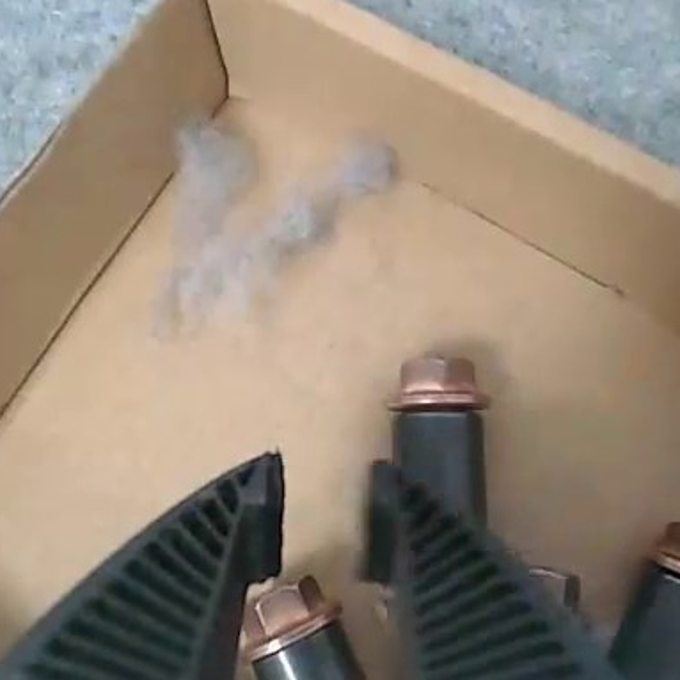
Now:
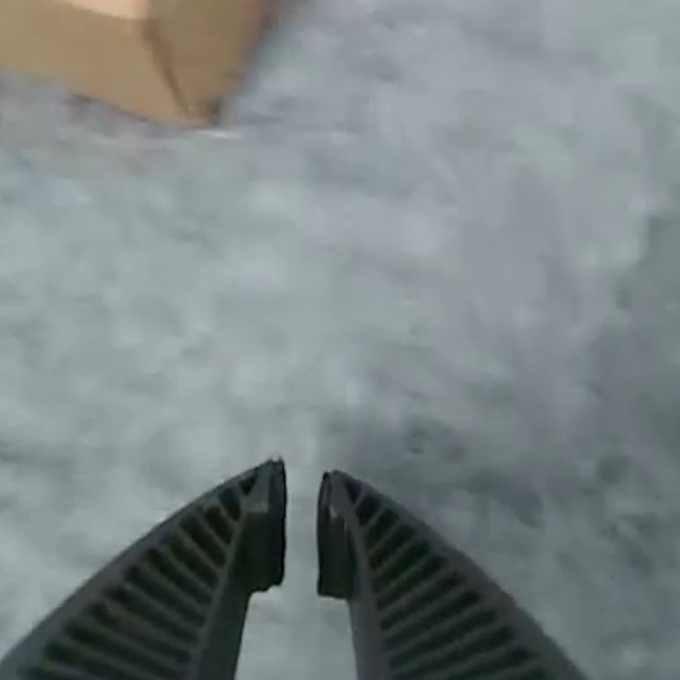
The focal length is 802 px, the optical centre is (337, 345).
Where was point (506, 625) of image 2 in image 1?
on the gripper
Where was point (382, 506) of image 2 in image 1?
on the gripper
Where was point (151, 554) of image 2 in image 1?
on the gripper
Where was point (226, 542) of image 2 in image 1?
on the gripper
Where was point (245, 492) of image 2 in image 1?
on the gripper
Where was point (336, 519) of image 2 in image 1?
on the gripper
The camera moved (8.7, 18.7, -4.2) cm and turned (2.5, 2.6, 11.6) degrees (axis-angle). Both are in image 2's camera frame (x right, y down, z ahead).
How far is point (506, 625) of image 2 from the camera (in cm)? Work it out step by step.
Match in image 1: it moves with the camera, so can't triangulate
Depth ≈ 9.7 cm
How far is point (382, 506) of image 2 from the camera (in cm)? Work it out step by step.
Match in image 1: it moves with the camera, so can't triangulate
Depth ≈ 12.1 cm
